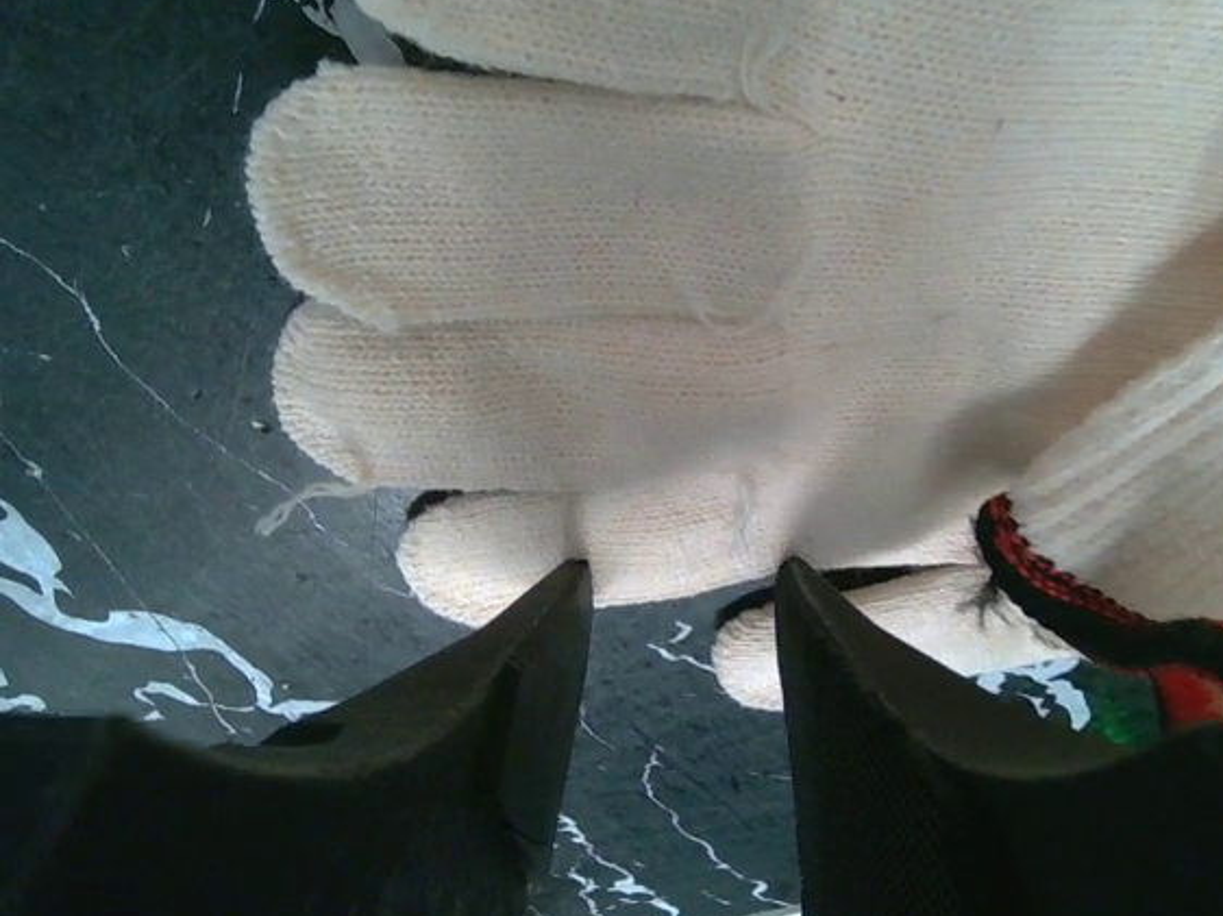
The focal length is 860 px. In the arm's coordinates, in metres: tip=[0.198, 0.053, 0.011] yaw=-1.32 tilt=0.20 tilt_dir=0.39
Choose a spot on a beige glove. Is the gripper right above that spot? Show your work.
Beige glove: pixel (723, 301)
Where the gripper would land: (683, 580)
Error right in the image ≈ 0.005 m
Error up in the image ≈ 0.056 m
Image right, in the arm's axes = (cos(yaw), sin(yaw)) = (cos(-1.32), sin(-1.32)) = (0.248, -0.969)
Image up, in the arm's axes = (-sin(yaw), cos(yaw)) = (0.969, 0.248)
Move = error right * image right + error up * image up = 0.005 * (0.248, -0.969) + 0.056 * (0.969, 0.248) = (0.056, 0.009) m
New position = tip + move = (0.198, 0.053) + (0.056, 0.009) = (0.254, 0.062) m
Distance to move = sqrt(0.056^2 + 0.009^2) = 0.057 m
Lined up (within 0.02 m)? 0.057 >= 0.02, so no
